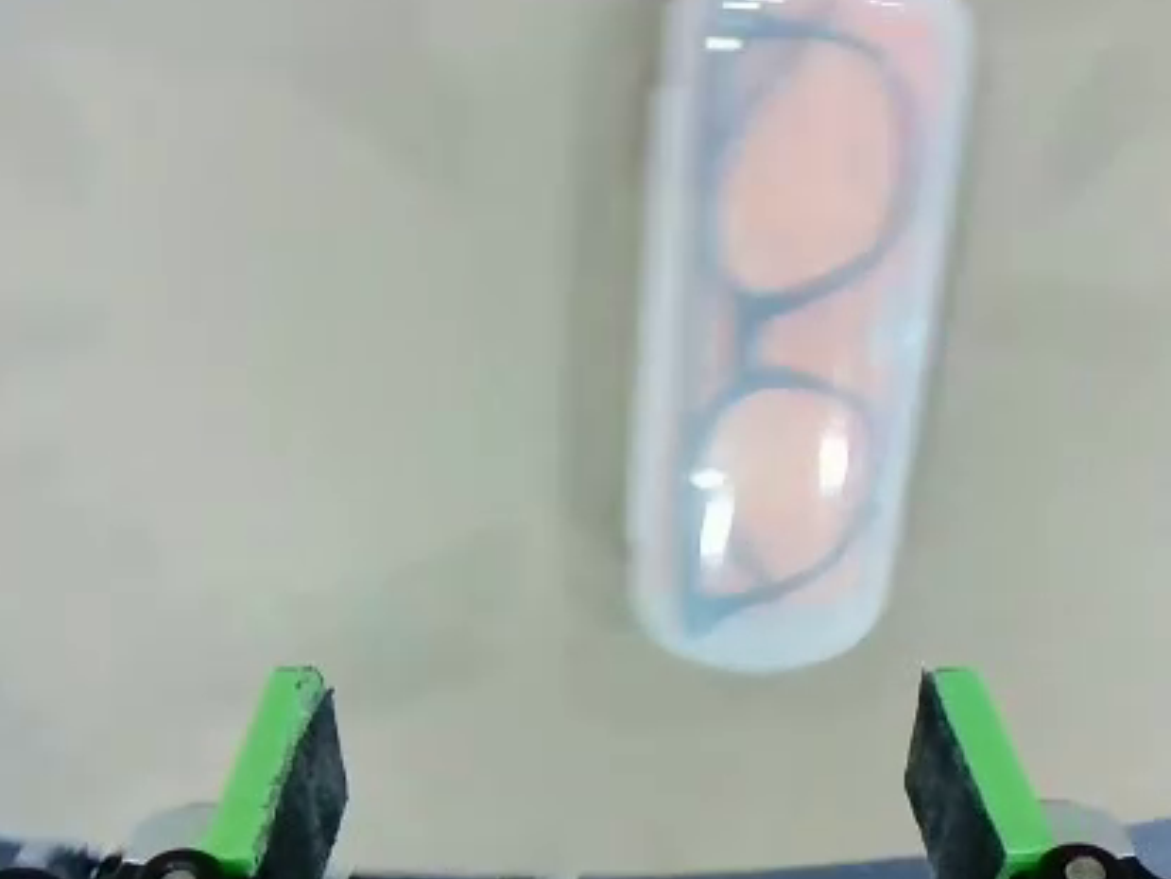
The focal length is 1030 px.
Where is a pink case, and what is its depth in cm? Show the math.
Position in the image: (778, 299)
Edge pixels: (637, 293), (936, 325)
Size in pixels = √((936 − 637)² + (325 − 293)²) = 301 px
Real size ≈ 7.2 cm
Depth = focal length × real size / size in pixels = 1030 × 7.2 / 301 = 24.6 cm
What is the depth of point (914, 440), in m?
0.253
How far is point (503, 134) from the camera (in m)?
0.217
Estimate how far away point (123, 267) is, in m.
0.220
